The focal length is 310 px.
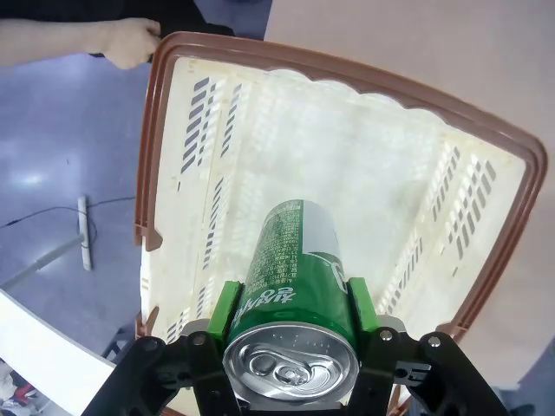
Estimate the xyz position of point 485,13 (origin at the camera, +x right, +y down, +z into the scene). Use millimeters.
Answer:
(252, -242, 262)

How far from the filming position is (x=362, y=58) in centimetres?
32.1

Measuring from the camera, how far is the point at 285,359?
0.101m

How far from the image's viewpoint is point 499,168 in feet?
0.597

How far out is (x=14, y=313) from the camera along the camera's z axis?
727 millimetres

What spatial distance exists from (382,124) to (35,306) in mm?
3021

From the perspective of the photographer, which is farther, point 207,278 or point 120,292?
point 120,292

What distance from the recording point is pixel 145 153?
0.193m

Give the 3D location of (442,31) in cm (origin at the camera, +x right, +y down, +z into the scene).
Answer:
(19.3, -21.2, 28.6)

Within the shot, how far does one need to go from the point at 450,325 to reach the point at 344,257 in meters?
0.218

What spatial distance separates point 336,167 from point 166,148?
0.221m

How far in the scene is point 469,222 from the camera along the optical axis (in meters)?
0.217

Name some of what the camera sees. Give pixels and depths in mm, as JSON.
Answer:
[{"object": "green can", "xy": [290, 247], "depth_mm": 147}]

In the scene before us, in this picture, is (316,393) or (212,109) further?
(212,109)

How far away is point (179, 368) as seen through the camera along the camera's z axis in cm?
9.2

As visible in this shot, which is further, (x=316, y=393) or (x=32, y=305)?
(x=32, y=305)

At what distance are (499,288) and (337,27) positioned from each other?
0.417 metres

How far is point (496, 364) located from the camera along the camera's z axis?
0.410 metres
